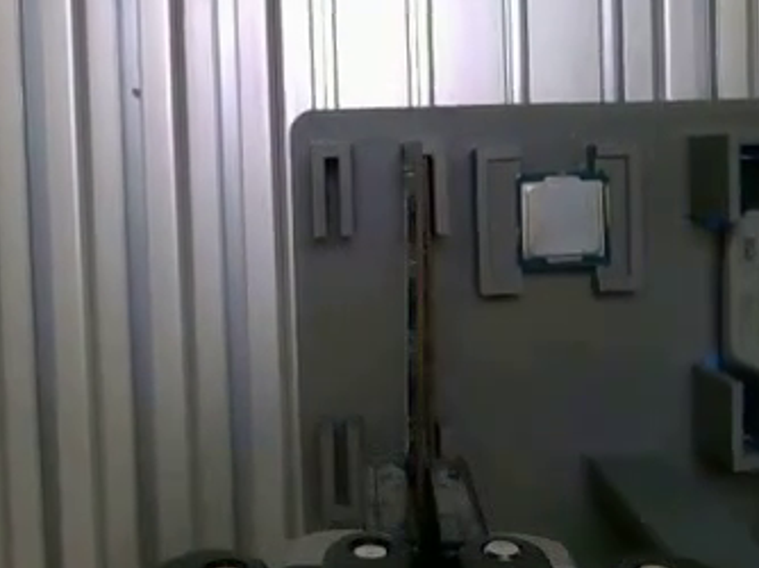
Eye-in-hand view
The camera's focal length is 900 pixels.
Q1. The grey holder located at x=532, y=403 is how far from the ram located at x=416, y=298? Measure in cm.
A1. About 6.5cm.

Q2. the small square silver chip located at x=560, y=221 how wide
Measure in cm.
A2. About 3.4cm.

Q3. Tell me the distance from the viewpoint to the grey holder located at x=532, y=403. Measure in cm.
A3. About 36.3cm.

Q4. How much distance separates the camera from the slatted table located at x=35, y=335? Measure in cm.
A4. About 36.6cm.

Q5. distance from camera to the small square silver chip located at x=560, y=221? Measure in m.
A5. About 0.348m.

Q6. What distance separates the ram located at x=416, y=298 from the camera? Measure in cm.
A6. About 35.5cm.

